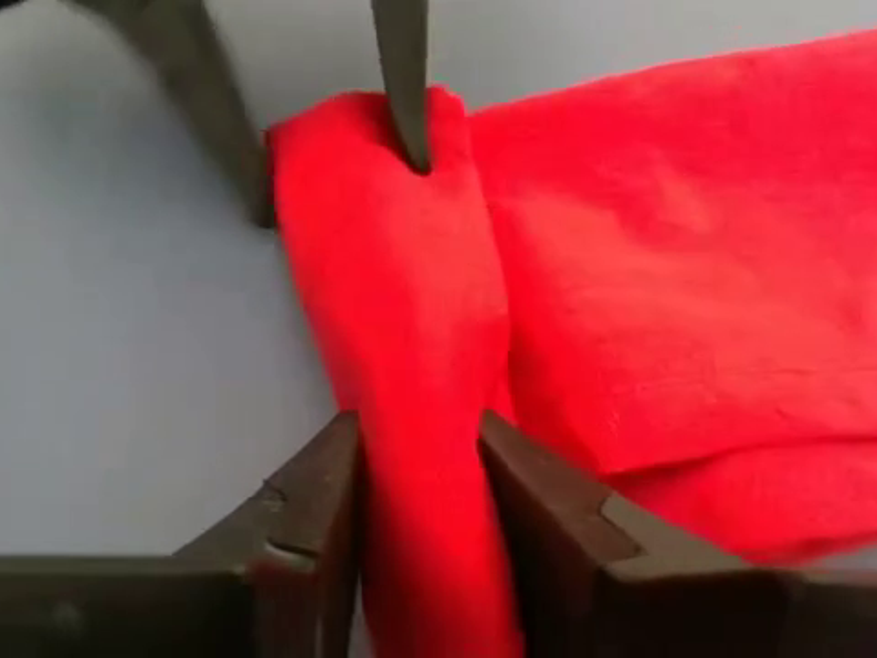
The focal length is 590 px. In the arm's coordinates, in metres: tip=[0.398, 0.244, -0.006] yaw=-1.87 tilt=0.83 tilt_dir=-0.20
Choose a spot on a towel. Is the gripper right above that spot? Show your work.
Towel: at (647, 280)
Going straight down, the gripper lands at: (420, 430)
Gap right in the picture: about 0.054 m
Gap up in the picture: about 0.040 m
Picture right, in the arm's axes = (cos(yaw), sin(yaw)) = (cos(-1.87), sin(-1.87)) = (-0.295, -0.956)
Picture up, in the arm's axes = (-sin(yaw), cos(yaw)) = (0.956, -0.295)
Move = gap right * picture right + gap up * picture up = 0.054 * (-0.295, -0.956) + 0.040 * (0.956, -0.295) = (0.022, -0.063) m
Goal = tip + move = (0.398, 0.244) + (0.022, -0.063) = (0.420, 0.181) m
Length of the move = sqrt(0.022^2 + (-0.063)^2) = 0.067 m
Lined up (within 0.02 m)? 0.067 >= 0.02, so no
